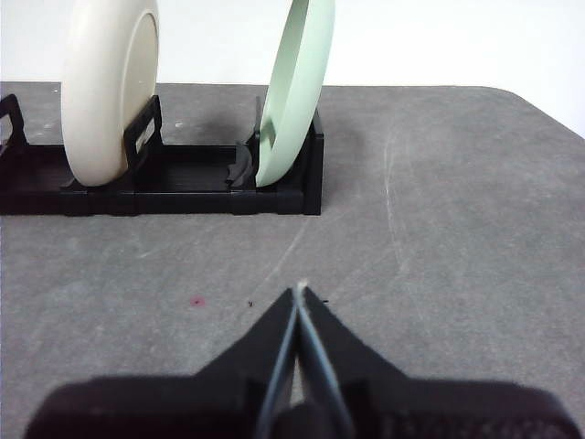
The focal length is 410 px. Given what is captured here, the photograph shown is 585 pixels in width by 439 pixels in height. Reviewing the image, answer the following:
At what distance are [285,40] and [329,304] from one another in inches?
11.53

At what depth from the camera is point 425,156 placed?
1.660ft

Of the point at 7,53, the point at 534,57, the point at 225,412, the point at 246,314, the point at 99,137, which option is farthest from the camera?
the point at 534,57

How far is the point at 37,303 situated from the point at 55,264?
0.042 meters

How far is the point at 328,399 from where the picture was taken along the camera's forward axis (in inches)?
3.24

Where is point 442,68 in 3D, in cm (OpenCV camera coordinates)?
(25.5, -26.7, 73.7)

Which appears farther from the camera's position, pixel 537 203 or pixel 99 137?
pixel 537 203

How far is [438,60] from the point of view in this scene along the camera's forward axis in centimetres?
73.1

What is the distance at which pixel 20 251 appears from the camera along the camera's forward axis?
334 millimetres

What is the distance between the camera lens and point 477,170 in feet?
1.569

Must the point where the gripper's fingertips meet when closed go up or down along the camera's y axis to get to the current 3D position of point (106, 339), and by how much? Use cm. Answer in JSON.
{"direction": "down", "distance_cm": 5.2}

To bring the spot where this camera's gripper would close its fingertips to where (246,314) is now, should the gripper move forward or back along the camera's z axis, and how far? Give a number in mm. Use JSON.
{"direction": "forward", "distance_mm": 152}

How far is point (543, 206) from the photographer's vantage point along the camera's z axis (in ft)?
1.364

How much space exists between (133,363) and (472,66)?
729 mm

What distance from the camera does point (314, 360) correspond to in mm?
94

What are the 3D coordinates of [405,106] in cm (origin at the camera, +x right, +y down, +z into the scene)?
(16.8, -17.8, 65.9)

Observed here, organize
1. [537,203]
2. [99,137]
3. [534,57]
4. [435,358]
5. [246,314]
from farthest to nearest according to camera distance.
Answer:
1. [534,57]
2. [537,203]
3. [99,137]
4. [246,314]
5. [435,358]

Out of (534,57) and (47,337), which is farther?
(534,57)

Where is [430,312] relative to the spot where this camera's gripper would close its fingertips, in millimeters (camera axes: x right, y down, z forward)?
(93, 41, 158)

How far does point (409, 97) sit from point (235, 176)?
41.3 cm

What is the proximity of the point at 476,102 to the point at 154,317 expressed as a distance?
2.024 ft

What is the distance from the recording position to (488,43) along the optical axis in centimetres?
71.5

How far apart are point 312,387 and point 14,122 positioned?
0.464 metres

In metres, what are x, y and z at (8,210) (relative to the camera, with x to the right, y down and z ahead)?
(-0.263, -0.007, 0.374)

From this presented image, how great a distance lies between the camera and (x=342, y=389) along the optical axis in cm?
7.3

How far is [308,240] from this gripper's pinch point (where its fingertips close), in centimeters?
22.6
